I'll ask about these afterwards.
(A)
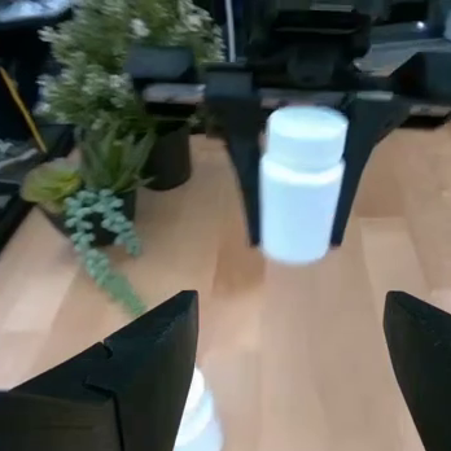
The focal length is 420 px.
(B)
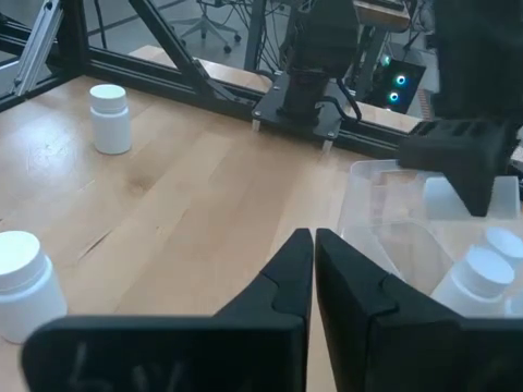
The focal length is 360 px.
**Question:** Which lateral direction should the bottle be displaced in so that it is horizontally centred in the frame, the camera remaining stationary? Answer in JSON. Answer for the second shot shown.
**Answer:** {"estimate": "right"}

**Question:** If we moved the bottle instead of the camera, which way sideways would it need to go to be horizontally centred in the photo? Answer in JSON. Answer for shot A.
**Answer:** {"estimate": "left"}

